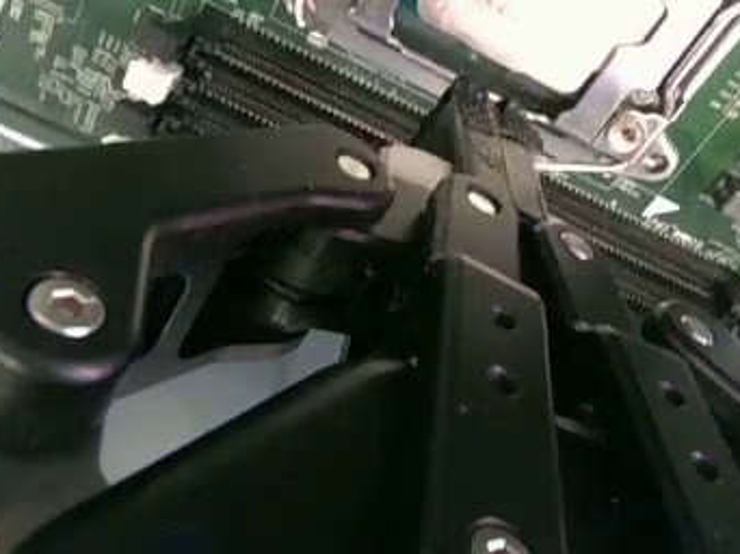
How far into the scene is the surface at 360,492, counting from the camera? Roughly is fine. Approximately 3 in
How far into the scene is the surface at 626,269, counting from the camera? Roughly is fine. Approximately 8 in
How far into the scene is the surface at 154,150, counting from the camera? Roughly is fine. Approximately 4 in
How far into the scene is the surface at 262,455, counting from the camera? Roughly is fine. Approximately 3 in
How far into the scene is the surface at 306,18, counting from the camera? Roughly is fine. Approximately 7 in
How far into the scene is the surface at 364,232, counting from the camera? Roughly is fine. Approximately 4 in
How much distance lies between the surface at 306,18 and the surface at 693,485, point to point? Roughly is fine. Approximately 5 in
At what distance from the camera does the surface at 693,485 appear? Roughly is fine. Approximately 3 in
